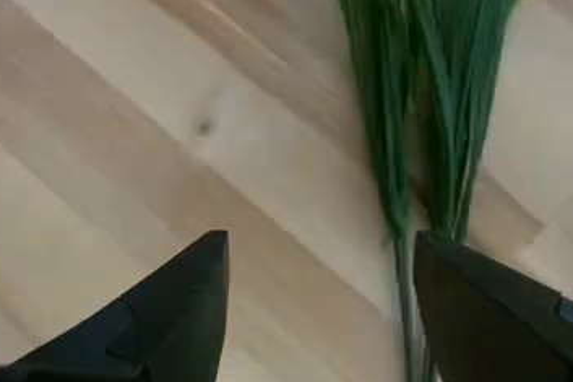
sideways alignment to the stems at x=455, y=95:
4.3 centimeters to the right
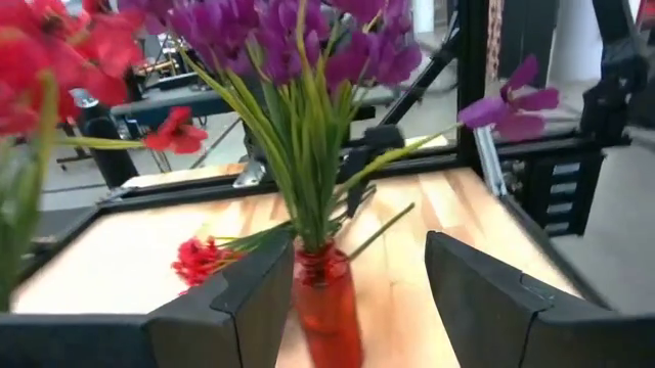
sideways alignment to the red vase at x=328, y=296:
1.2 centimeters to the left
